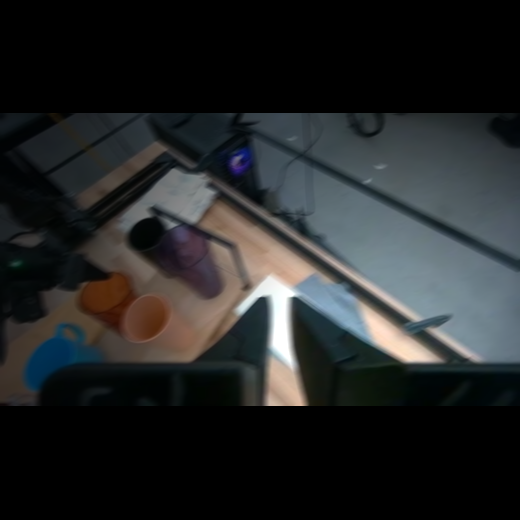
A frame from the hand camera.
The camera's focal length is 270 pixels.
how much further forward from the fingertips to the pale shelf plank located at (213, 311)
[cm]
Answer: 37.1
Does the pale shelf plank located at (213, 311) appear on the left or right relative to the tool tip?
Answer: left
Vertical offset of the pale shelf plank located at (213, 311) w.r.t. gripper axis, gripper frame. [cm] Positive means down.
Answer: 22.8
